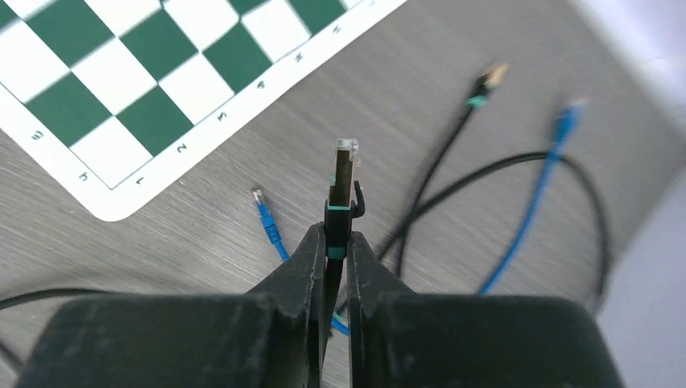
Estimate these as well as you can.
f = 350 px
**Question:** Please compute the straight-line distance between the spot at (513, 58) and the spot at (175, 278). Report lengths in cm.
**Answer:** ~34.3 centimetres

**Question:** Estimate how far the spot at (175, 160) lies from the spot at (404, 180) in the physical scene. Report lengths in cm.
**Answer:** Somewhere around 18.3 centimetres.

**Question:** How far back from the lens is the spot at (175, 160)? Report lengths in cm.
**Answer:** 25.6 centimetres, roughly.

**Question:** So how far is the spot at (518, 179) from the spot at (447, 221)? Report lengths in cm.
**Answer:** They're about 8.4 centimetres apart.

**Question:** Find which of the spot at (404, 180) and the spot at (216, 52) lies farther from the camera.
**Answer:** It would be the spot at (404, 180).

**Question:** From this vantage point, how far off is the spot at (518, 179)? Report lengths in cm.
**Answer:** Approximately 33.7 centimetres.

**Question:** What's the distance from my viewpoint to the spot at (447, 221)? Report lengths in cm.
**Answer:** It's roughly 32.5 centimetres from the lens.

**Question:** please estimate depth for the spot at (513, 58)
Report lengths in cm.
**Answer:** Approximately 31.4 centimetres.

